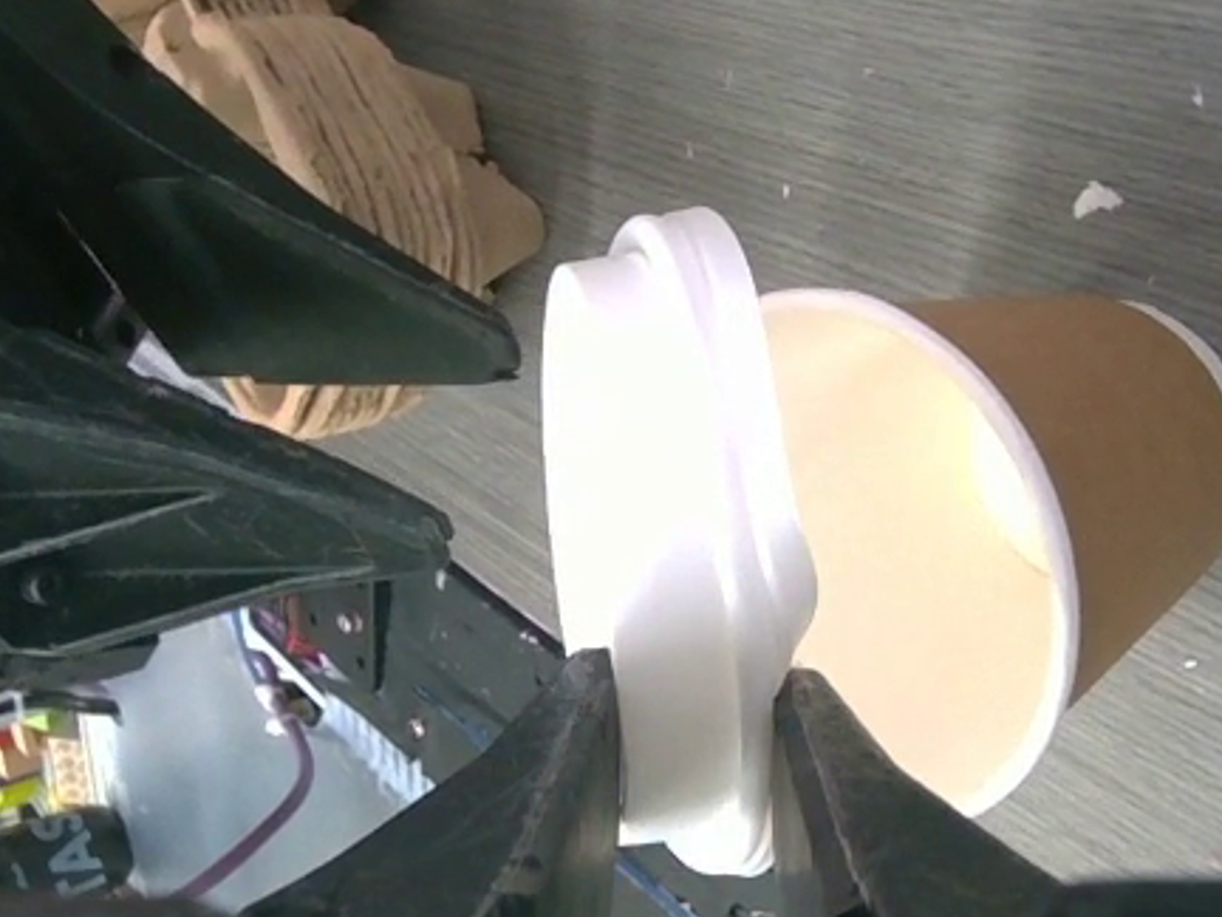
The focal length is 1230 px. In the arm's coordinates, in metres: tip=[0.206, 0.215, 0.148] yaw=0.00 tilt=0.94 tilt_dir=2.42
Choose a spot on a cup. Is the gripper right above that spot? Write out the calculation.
Cup: pixel (1014, 406)
Where the gripper would land: (1202, 473)
Offset right in the picture ≈ 0.016 m, after correcting for the viewing angle (in raw pixels, the point is left of the landing spot)
Offset up in the picture ≈ 0.030 m
Picture right, in the arm's axes = (cos(yaw), sin(yaw)) = (cos(0.00), sin(0.00)) = (1.000, 0.000)
Picture up, in the arm's axes = (-sin(yaw), cos(yaw)) = (0.000, 1.000)
Move = offset right × picture right + offset up × picture up = 0.016 × (1.000, 0.000) + 0.030 × (0.000, 1.000) = (0.016, 0.030) m
New position = tip + move = (0.206, 0.215) + (0.016, 0.030) = (0.222, 0.245) m
Distance to move = √(0.016² + 0.030²) = 0.034 m
Lined up (within 0.02 m)? 0.034 ≥ 0.02, so no
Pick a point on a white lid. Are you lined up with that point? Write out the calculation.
White lid: pixel (680, 556)
Where the gripper would land: (1202, 473)
Offset right in the picture ≈ 0.012 m, after correcting for the viewing angle (in raw pixels, the point is left of the landing spot)
Offset up in the picture ≈ 0.021 m, after correcting for the viewing angle (in raw pixels, the point is below the landing spot)
Picture right, in the arm's axes = (cos(yaw), sin(yaw)) = (cos(0.00), sin(0.00)) = (1.000, 0.000)
Picture up, in the arm's axes = (-sin(yaw), cos(yaw)) = (0.000, 1.000)
Move = offset right × picture right + offset up × picture up = 0.012 × (1.000, 0.000) + 0.021 × (0.000, 1.000) = (0.012, 0.021) m
New position = tip + move = (0.206, 0.215) + (0.012, 0.021) = (0.218, 0.236) m
Distance to move = √(0.012² + 0.021²) = 0.024 m
Lined up (within 0.02 m)? 0.024 ≥ 0.02, so no
